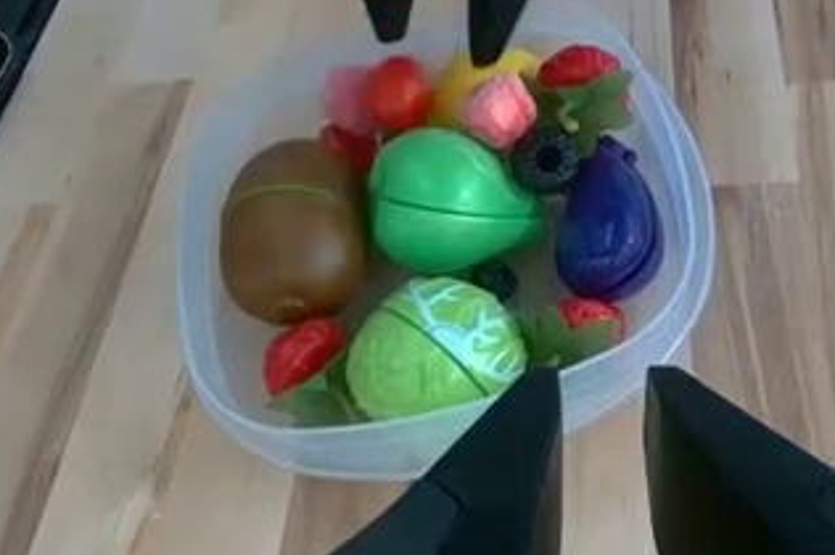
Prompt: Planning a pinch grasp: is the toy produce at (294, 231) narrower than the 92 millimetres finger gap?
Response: Yes

